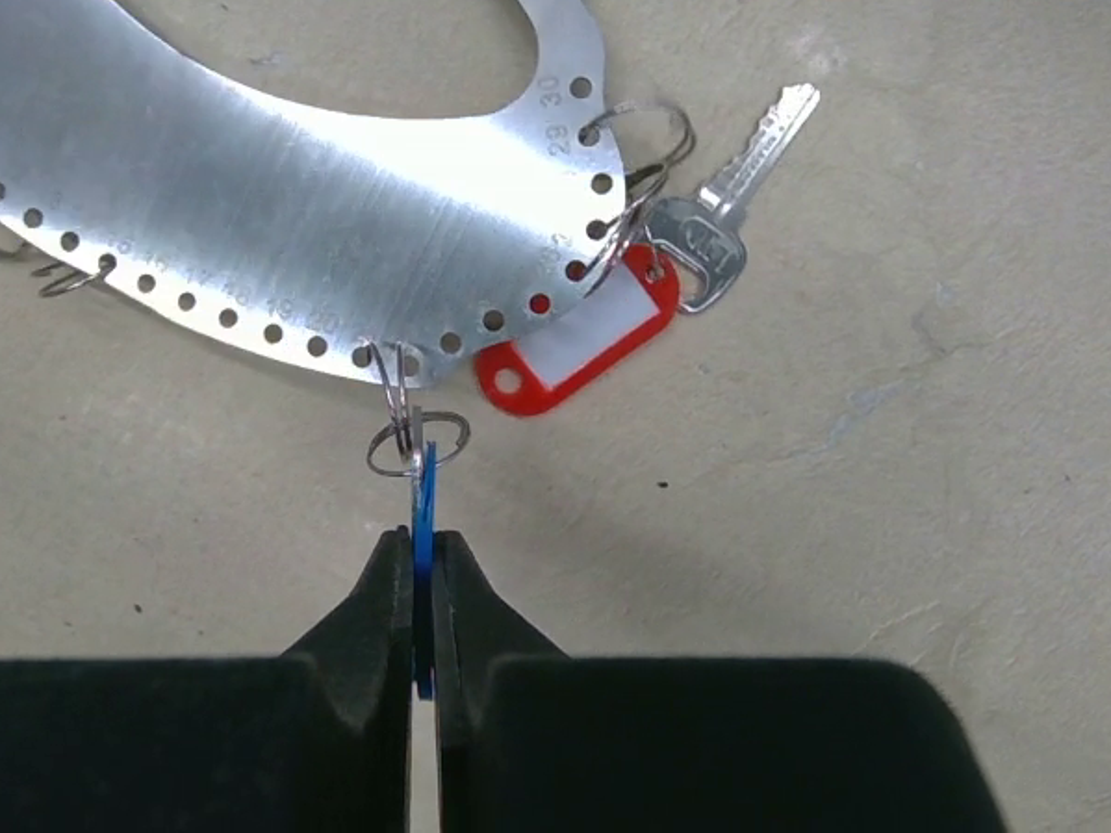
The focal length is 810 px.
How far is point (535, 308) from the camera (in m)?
0.177
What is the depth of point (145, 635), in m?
0.201
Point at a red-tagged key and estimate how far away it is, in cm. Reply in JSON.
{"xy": [538, 368], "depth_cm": 18.0}
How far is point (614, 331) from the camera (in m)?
0.178
